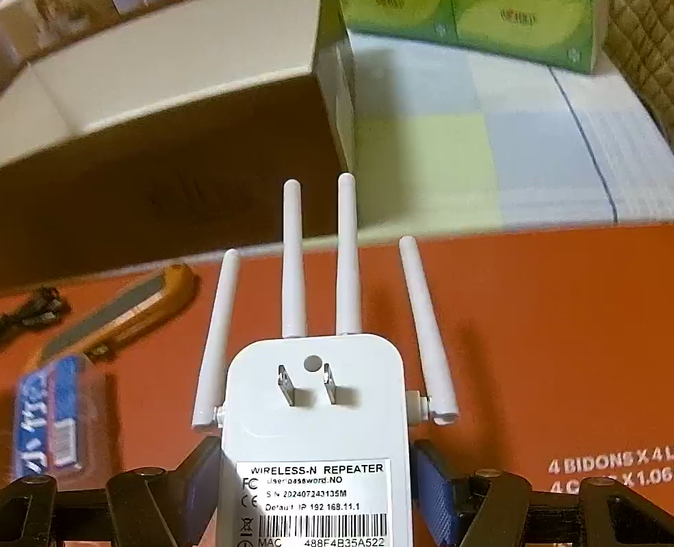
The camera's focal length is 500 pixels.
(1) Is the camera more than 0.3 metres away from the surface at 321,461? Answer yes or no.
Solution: No
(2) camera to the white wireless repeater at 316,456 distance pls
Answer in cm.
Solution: Somewhere near 12.5 centimetres.
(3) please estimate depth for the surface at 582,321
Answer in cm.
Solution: I'd estimate 25.5 centimetres.
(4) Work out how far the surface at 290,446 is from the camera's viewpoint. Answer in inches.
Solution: Estimated at 5.0 inches.
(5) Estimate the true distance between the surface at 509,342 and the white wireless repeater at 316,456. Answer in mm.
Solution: Roughly 164 millimetres.
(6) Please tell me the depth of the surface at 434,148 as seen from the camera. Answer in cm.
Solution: Close to 36.8 centimetres.
